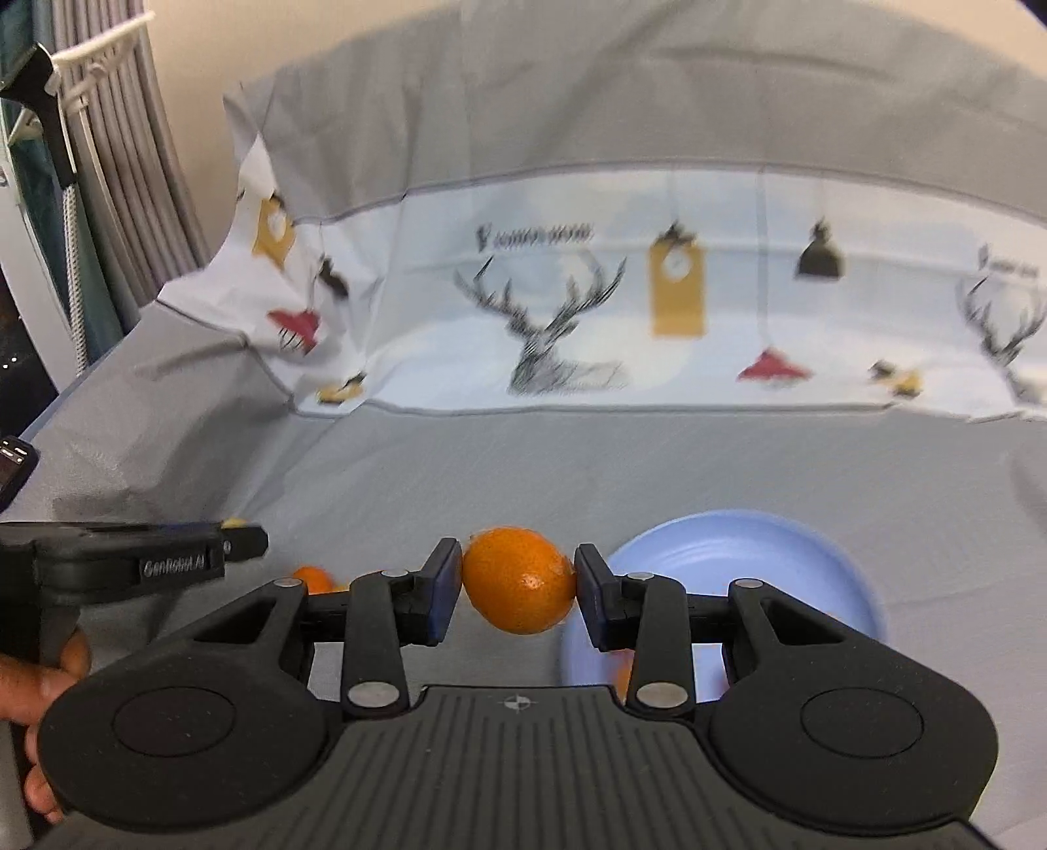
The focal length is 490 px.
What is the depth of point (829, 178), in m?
0.39
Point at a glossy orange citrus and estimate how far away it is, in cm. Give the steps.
Pixel: (519, 579)
Opposite edges: (518, 527), (518, 634)
Size in pixels = 634 − 527 = 107 px
Actual size ≈ 3.0 cm
Depth = focal length × actual size / size in pixels = 490 × 3.0 / 107 = 13.7 cm
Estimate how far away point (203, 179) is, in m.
0.74
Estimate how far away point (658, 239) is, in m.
0.48
